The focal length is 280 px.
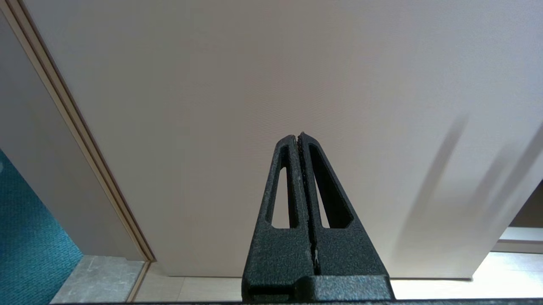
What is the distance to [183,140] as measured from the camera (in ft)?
1.881

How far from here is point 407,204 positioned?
0.658 meters

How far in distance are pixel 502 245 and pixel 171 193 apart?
39.95 inches

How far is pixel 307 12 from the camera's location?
42.3 centimetres

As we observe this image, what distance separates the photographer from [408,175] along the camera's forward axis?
1.987ft

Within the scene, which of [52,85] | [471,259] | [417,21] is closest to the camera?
[417,21]

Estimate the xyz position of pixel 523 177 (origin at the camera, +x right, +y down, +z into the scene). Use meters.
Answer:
(0.540, 0.041, 0.597)

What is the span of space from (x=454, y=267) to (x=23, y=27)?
1147mm

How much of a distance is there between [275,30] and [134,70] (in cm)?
26.0

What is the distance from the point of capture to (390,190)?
63.3 cm

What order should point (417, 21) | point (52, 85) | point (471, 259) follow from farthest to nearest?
point (471, 259) → point (52, 85) → point (417, 21)

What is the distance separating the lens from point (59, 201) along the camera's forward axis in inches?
30.73

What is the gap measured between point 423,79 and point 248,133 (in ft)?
1.083

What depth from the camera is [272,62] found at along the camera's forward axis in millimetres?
470

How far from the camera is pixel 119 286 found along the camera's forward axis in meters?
0.853

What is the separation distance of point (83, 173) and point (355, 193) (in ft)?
2.172

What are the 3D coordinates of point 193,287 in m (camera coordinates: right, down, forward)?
(-0.249, 0.406, 0.862)

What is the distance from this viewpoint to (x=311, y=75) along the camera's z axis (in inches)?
18.94

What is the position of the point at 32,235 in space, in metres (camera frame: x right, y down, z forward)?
(-0.895, 0.289, 1.025)

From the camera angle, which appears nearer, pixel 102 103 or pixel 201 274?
pixel 102 103

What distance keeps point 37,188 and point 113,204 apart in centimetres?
24.8

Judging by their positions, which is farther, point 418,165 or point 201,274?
point 201,274
